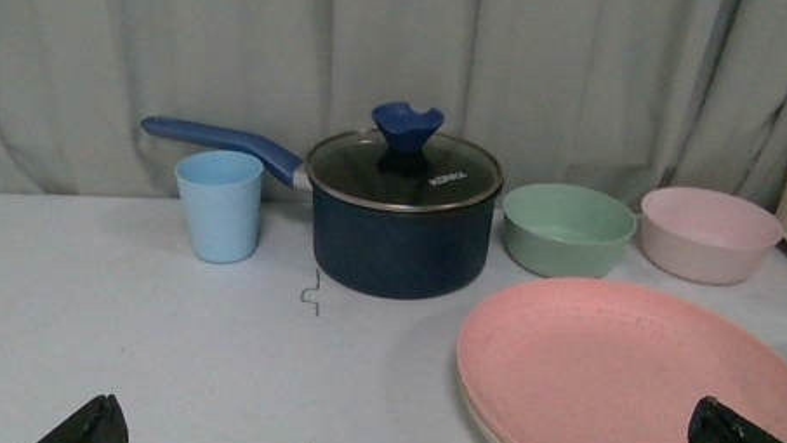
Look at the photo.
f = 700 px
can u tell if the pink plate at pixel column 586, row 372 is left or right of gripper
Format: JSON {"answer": "right"}
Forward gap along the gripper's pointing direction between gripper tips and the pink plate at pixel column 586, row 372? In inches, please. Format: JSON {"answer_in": 12.0}
